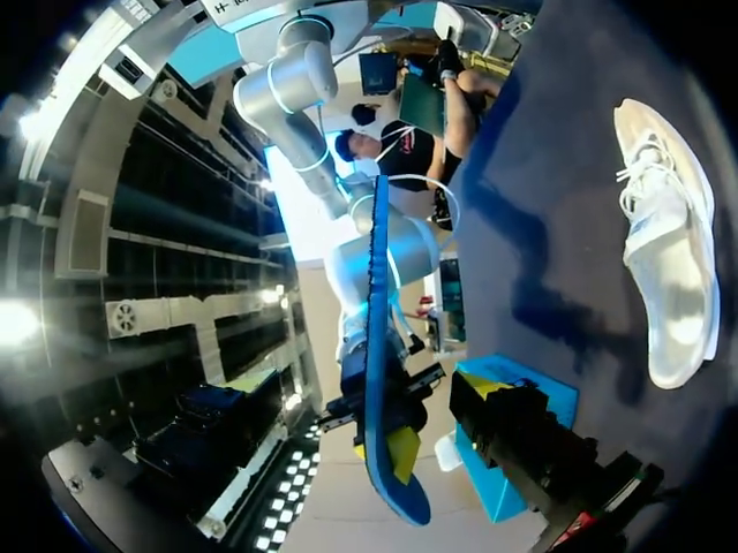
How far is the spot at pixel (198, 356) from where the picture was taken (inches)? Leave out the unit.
139.4
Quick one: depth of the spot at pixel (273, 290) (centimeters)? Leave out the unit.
610.2
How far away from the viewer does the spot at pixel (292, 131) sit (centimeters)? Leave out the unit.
38.9
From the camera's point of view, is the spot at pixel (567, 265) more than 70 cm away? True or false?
false
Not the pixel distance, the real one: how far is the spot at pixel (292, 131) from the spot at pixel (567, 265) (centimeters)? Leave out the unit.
56.4
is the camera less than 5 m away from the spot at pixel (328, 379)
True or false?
true
